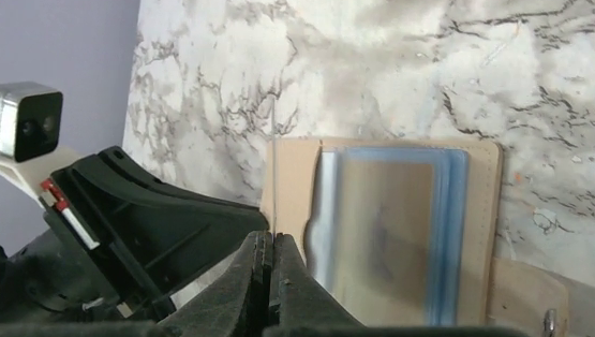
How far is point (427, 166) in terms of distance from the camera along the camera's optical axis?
0.621 feet

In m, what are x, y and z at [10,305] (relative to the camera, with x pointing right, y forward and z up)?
(-0.187, 0.295, -0.089)

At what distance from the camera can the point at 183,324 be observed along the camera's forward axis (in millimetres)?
75

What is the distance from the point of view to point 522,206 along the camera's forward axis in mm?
158

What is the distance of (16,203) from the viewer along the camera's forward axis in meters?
0.648

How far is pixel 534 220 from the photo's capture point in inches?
6.06

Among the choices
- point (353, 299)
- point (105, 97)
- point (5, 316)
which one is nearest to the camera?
point (353, 299)

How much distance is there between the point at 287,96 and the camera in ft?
0.940

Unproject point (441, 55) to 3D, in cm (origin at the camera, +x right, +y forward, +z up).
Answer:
(5.8, 19.1, 4.6)

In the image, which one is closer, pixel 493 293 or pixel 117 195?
pixel 493 293

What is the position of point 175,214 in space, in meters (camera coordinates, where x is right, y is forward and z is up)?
(-0.073, 0.278, -0.028)

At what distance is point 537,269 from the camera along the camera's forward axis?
15.2 centimetres

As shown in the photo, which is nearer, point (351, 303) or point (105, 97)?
point (351, 303)

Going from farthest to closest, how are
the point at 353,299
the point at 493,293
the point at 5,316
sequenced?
the point at 5,316
the point at 353,299
the point at 493,293

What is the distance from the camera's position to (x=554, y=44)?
153mm

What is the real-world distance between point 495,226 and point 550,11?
0.074 metres

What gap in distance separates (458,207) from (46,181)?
0.745ft

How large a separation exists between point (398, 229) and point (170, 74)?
349 millimetres

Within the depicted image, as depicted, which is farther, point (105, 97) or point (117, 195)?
point (105, 97)

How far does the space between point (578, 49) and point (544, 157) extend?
3.5 centimetres

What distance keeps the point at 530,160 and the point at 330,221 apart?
0.362 feet

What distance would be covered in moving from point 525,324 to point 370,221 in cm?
8.1

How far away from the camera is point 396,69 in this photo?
0.695 feet
